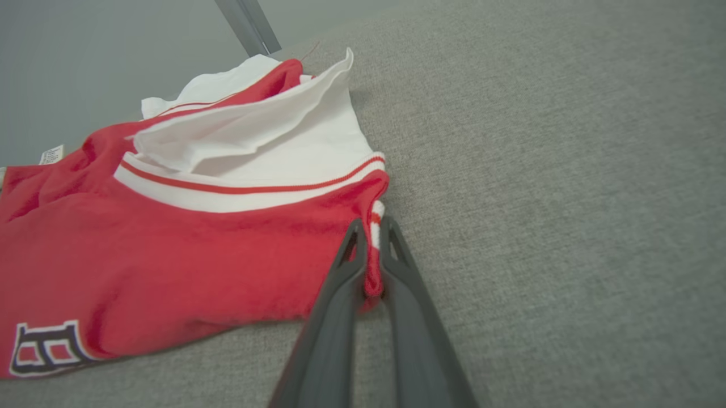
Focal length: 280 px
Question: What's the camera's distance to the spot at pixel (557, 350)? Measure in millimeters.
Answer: About 84mm.

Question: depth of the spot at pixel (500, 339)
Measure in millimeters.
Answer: About 90mm.

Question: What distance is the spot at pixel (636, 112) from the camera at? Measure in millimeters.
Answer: About 123mm.

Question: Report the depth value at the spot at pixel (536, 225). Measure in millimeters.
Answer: About 106mm.

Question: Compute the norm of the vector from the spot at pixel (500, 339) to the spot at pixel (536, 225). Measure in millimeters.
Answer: About 45mm.

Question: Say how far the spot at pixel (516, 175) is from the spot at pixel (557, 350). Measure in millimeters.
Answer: About 68mm.

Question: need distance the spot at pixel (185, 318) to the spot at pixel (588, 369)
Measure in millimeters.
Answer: About 150mm.

